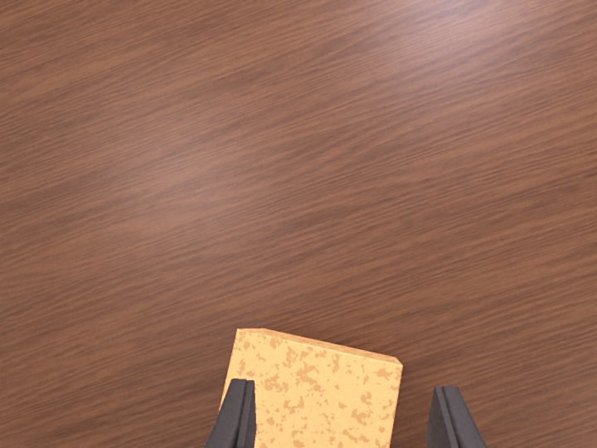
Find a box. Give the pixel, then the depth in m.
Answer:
(316, 391), 0.253 m

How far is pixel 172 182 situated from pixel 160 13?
0.140 meters

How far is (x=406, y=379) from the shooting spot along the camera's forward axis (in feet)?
1.026

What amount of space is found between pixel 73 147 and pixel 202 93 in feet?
0.352

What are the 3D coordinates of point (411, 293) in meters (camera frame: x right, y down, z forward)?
(0.074, 0.045, 0.323)

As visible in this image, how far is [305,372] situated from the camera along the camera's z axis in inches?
10.05

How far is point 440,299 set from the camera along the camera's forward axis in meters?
0.319

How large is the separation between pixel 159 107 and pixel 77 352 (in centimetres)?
18.6

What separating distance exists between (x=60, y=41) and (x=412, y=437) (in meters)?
0.393

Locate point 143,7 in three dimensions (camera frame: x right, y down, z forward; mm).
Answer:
(-124, -172, 395)

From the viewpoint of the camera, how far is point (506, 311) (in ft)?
1.026

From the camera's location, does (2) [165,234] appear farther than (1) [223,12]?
No

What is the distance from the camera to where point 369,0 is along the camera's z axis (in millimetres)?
369

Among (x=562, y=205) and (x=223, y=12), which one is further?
(x=223, y=12)

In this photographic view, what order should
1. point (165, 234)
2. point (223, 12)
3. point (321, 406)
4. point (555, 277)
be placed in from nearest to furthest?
point (321, 406) → point (555, 277) → point (165, 234) → point (223, 12)

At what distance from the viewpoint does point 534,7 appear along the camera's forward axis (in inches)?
13.80

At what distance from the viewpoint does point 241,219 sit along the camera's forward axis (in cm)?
34.8

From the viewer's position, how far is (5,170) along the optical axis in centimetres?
38.2
